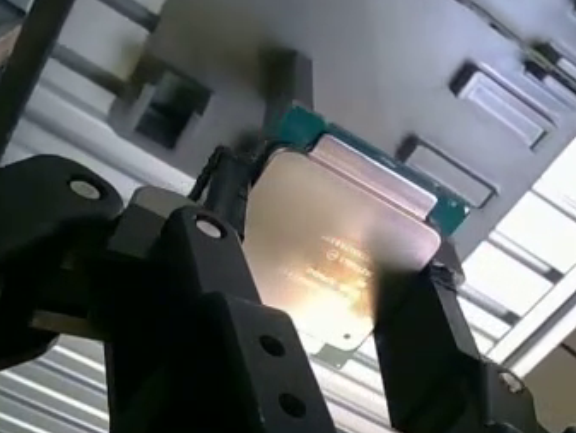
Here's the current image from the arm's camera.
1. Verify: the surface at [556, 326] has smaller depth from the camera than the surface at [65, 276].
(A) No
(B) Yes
(A)
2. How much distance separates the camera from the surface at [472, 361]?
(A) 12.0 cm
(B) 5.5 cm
(A)
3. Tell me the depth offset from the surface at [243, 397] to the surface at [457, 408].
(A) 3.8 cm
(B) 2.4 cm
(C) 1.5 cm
(A)
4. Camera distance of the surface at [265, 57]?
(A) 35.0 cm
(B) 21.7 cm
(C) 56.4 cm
(A)
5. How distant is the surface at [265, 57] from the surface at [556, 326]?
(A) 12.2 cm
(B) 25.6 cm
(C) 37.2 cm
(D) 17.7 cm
(B)
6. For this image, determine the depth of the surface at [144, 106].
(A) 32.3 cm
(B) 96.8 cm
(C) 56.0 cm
(A)
